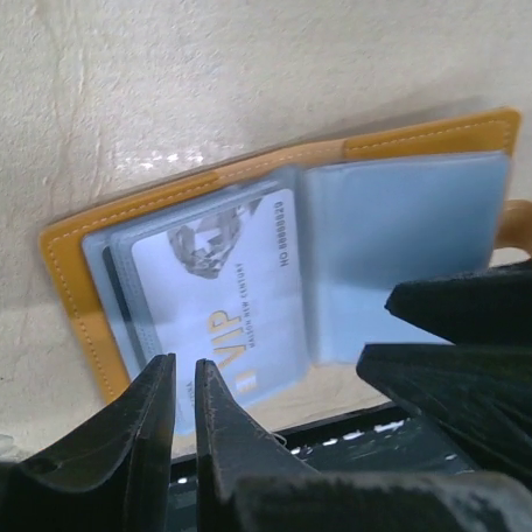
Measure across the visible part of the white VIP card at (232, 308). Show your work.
Real size ≈ 5.4 cm
Edges: (156, 330), (301, 290)
Apparent size = √((301 − 156)² + (330 − 290)²) = 150 px
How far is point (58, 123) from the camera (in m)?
0.135
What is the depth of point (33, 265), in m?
0.154
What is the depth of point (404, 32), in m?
0.155
